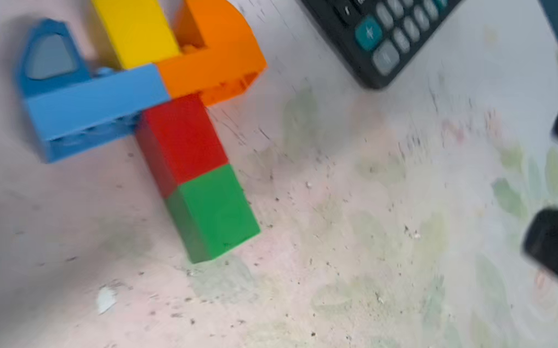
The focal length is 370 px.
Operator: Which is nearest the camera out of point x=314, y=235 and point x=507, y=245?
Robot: Point x=314, y=235
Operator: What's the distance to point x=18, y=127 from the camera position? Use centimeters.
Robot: Approx. 17.0 cm
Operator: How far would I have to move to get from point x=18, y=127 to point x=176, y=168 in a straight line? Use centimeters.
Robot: Approx. 8.2 cm
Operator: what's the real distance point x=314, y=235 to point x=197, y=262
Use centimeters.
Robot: Approx. 8.3 cm
